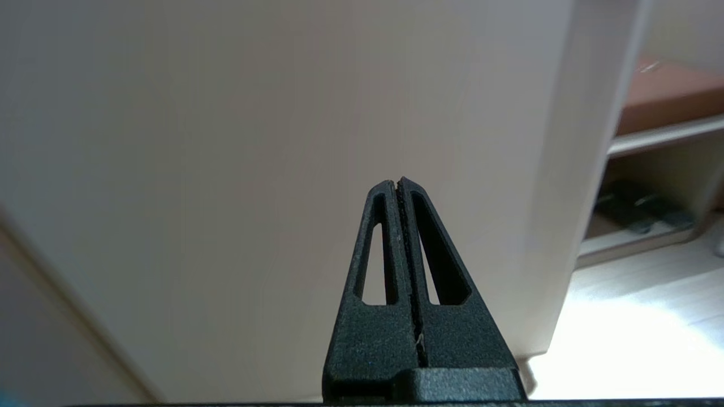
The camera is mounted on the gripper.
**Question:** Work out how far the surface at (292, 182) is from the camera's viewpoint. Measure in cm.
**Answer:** About 55.1 centimetres

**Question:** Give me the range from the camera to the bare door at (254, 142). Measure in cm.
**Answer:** About 50.7 centimetres

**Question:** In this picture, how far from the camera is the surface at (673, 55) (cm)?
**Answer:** About 110.2 centimetres

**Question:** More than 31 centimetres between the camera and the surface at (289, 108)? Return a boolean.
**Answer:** True

